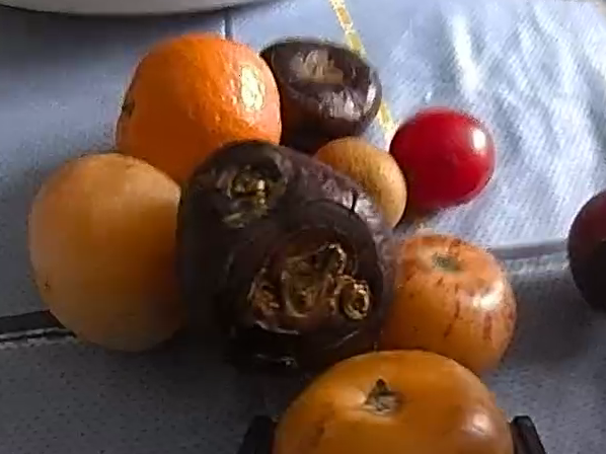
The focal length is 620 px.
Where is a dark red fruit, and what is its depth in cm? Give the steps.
Position in the image: (441, 150)
Opposite edges: (427, 110), (462, 203)
Span in pixels = sqrt((462 - 427)^2 + (203 - 110)^2) = 99 px
Actual span ≈ 3.0 cm
Depth = focal length * actual span / span in pixels = 620 * 3.0 / 99 = 18.8 cm
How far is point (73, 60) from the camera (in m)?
0.20
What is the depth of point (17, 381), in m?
0.13
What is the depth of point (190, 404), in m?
0.14
